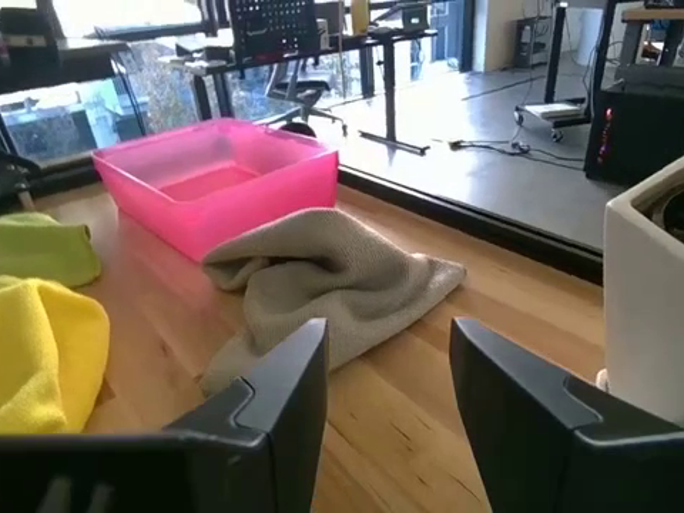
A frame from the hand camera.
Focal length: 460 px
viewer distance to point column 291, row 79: 147.3 inches
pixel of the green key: No green key visible
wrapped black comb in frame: N
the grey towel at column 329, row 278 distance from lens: 13.0 inches
